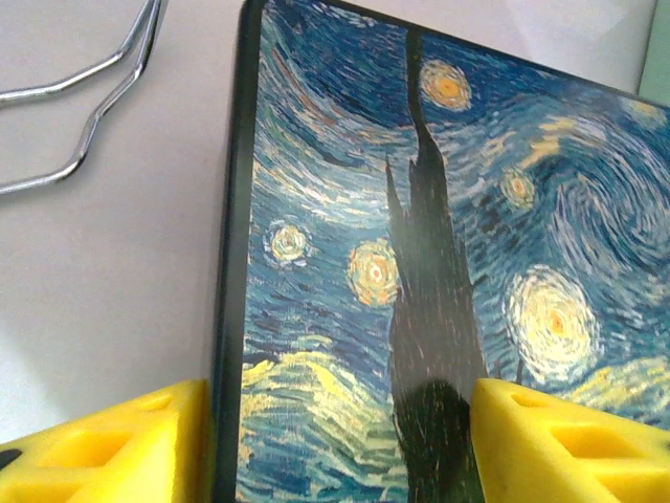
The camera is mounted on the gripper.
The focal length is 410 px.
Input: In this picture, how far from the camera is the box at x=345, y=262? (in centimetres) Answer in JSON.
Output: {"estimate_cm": 9.0}
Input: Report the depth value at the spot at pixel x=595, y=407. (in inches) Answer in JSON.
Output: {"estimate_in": 4.1}
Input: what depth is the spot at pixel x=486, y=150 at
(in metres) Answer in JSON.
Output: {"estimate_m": 0.111}
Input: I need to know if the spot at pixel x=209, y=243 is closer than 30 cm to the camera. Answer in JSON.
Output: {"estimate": true}
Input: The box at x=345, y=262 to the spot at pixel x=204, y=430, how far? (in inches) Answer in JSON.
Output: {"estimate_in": 1.8}
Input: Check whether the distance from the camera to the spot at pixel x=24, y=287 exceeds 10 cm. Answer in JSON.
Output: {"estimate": true}
